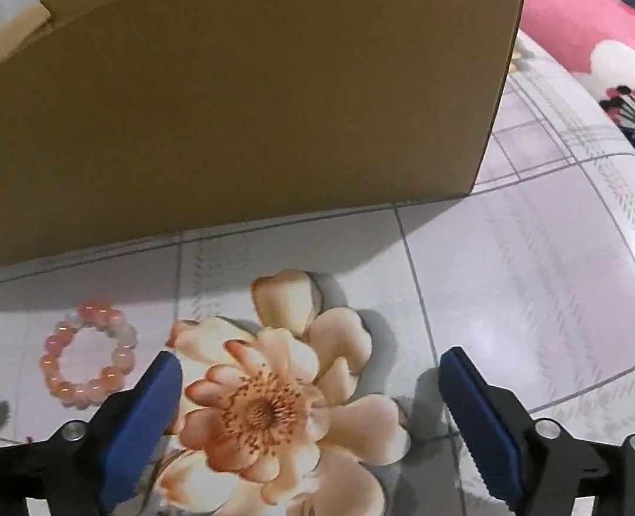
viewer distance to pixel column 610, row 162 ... 13.6 cm.
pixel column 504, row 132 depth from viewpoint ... 16.4 cm.
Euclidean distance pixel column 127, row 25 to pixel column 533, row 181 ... 17.0 cm.
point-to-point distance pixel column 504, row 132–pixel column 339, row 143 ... 10.2 cm.
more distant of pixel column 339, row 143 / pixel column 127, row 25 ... Pixel column 339, row 143.
